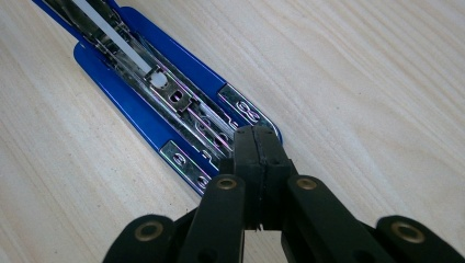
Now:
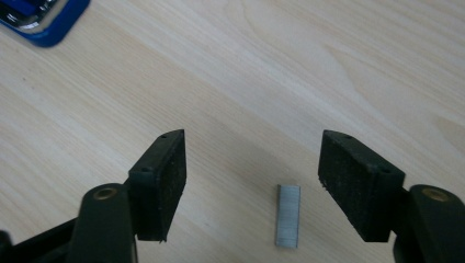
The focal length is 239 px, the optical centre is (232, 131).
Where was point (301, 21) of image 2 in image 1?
out of view
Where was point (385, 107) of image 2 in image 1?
out of view
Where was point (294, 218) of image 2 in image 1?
out of view
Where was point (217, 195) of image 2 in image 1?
out of view
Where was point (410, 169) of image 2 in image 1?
out of view
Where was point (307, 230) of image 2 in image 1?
out of view
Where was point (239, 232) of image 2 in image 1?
out of view
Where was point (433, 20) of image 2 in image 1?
out of view
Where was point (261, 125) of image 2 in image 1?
out of view
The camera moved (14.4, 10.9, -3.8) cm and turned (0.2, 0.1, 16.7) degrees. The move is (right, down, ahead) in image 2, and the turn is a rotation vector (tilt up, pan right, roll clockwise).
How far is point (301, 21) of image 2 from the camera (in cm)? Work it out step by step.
In image 1: out of view, so can't triangulate
Depth by eye: about 17.2 cm
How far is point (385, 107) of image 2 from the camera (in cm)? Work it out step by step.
In image 1: out of view, so can't triangulate
Depth by eye: about 16.2 cm
